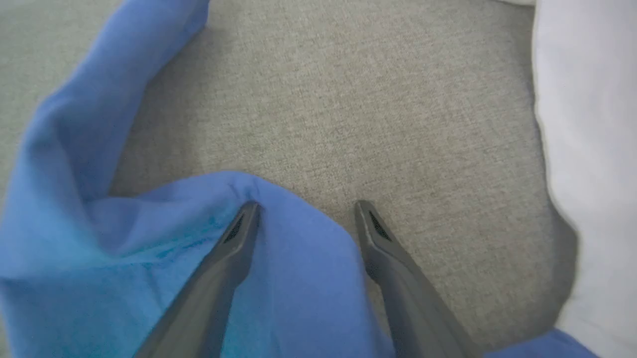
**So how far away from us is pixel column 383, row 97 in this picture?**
4.7 in.

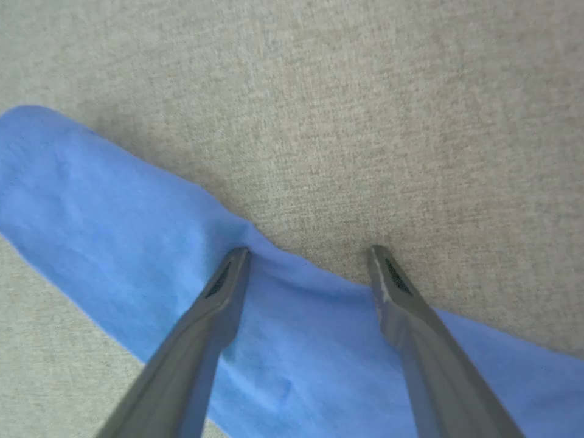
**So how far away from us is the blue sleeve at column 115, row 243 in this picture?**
4.2 in.

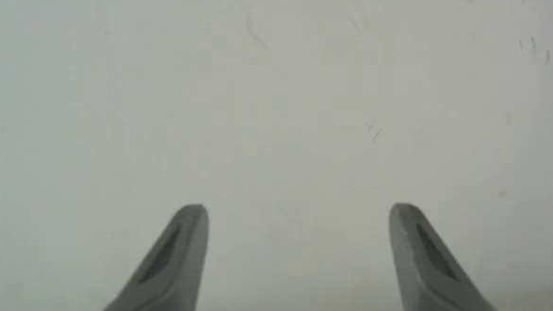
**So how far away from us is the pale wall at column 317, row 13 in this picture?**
16.6 in.

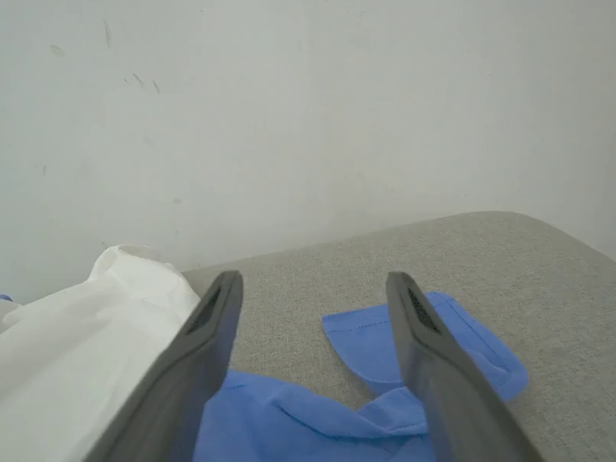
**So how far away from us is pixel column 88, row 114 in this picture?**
19.1 in.

